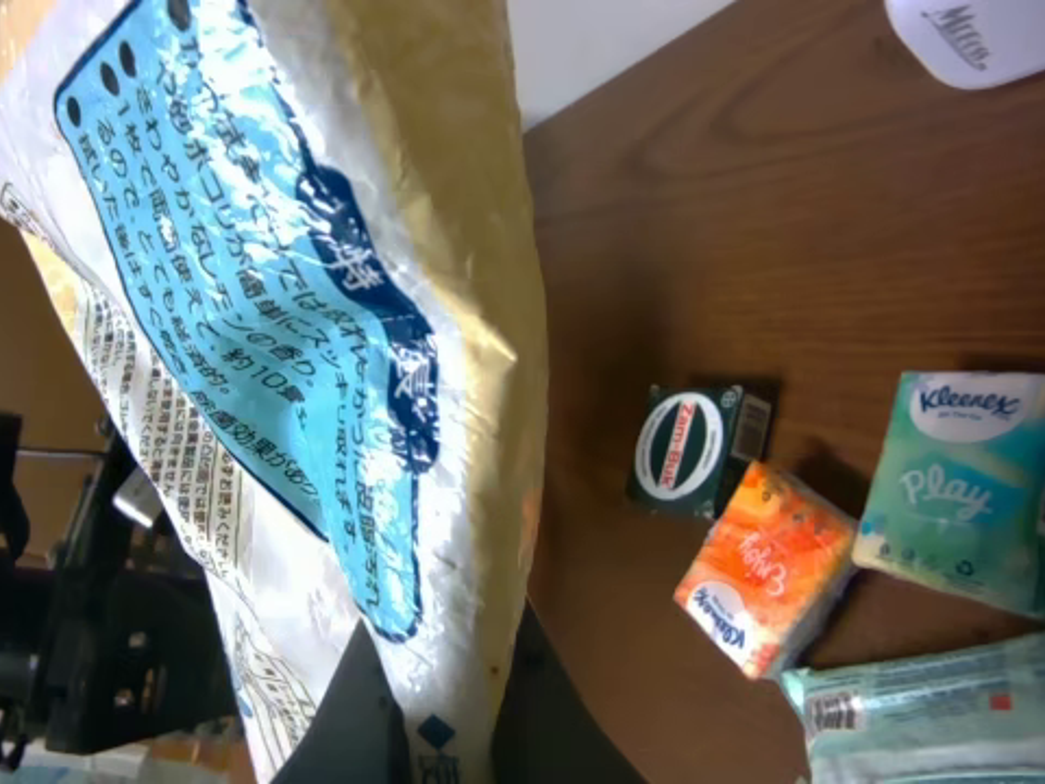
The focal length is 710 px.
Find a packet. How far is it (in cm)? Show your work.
Position in the image: (763, 584)
Opposite edges: (722, 650), (816, 496)
Apparent size = √((816 − 722)² + (650 − 496)²) = 180 px
Actual size ≈ 7.2 cm
Depth = focal length × actual size / apparent size = 710 × 7.2 / 180 = 28.4 cm
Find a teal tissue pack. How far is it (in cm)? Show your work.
Position in the image: (993, 434)
Opposite edges: (951, 590), (1012, 374)
Apparent size = √((1012 − 951)² + (590 − 374)²) = 224 px
Actual size ≈ 7.2 cm
Depth = focal length × actual size / apparent size = 710 × 7.2 / 224 = 22.8 cm
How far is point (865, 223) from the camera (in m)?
0.33
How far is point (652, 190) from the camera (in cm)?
49.0
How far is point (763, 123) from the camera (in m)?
0.41
